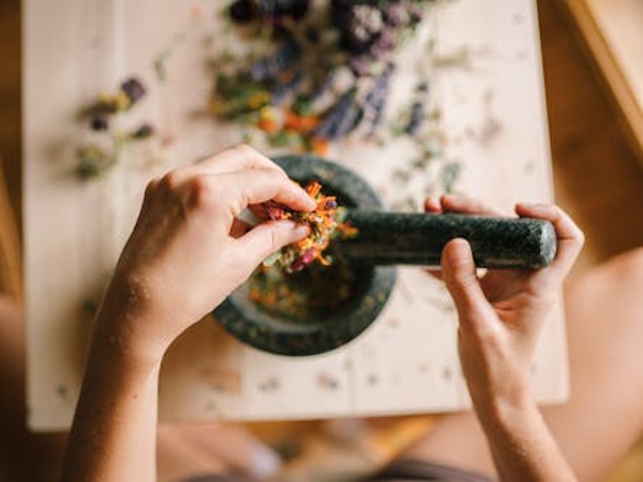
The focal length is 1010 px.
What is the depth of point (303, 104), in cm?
70.9
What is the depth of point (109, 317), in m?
0.542
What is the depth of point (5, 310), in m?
0.800
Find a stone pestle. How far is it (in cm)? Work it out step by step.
Position in the image: (439, 232)
Endpoints: (341, 241), (555, 243)
Span in pixels = √((555 − 341)² + (243 − 241)²) = 214 px
Real span ≈ 13.0 cm
Depth = focal length × real span ÷ span in pixels = 1010 × 13.0 ÷ 214 = 61.4 cm
